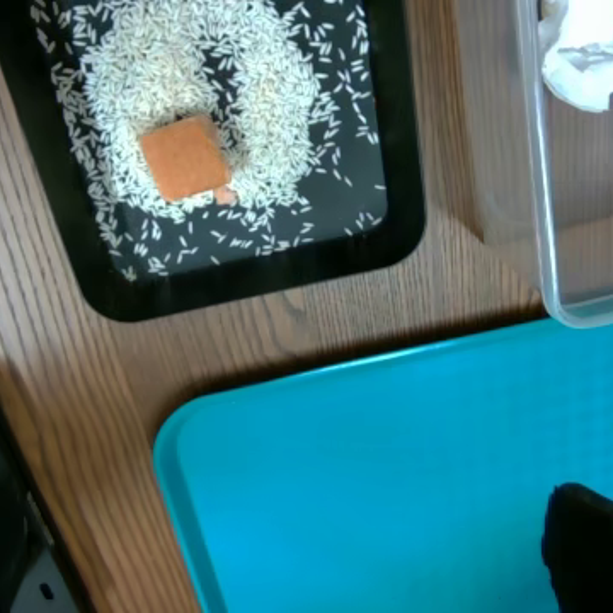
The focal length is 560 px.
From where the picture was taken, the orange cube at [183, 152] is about 28.0 cm away.
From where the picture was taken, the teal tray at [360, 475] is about 39.6 cm away.
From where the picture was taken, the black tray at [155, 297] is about 32.5 cm away.
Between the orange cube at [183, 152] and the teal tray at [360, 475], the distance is 25.3 cm.
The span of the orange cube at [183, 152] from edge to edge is 3.6 cm.
